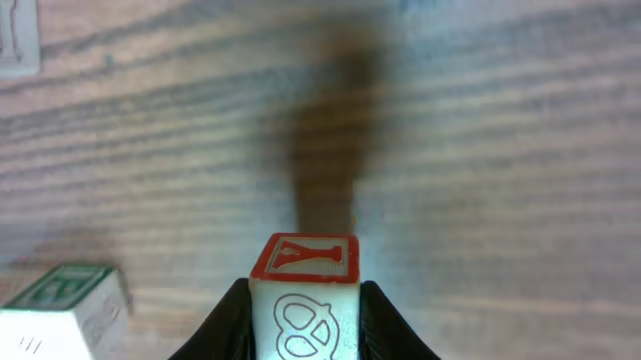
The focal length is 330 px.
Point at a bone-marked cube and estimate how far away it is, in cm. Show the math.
Position in the image: (305, 273)
Edges: (252, 296), (359, 296)
Size in pixels = 359 - 252 = 107 px
True size ≈ 2.7 cm
Distance from the camera = focal length × true size / size in pixels = 330 × 2.7 / 107 = 8.3 cm
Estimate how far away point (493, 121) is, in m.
0.11
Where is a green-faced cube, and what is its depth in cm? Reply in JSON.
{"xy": [63, 320], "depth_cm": 12.4}
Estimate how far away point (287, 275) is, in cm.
8.4
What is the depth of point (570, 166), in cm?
11.3
